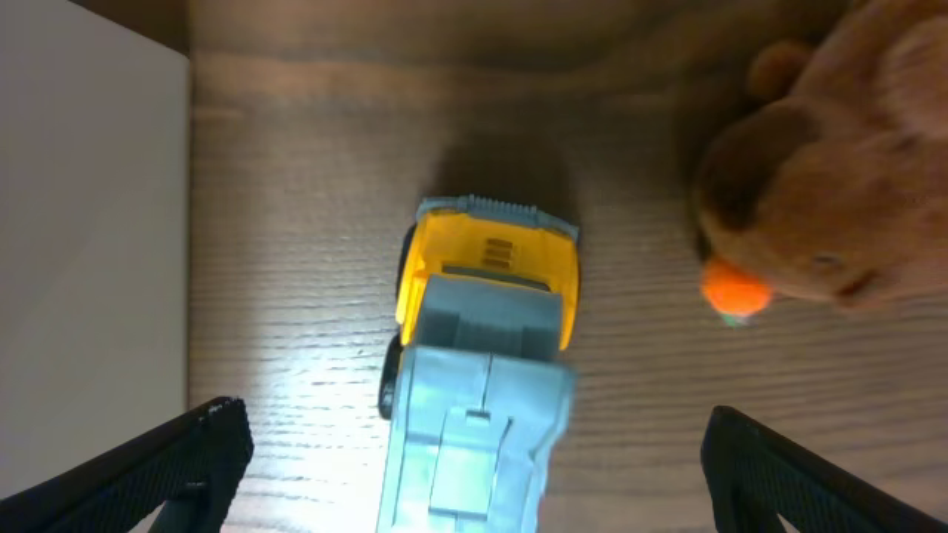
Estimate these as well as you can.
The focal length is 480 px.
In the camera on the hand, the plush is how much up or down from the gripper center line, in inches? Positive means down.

-1.4

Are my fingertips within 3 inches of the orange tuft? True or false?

false

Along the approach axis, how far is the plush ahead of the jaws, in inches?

2.2

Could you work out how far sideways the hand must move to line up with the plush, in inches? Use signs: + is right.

3.8

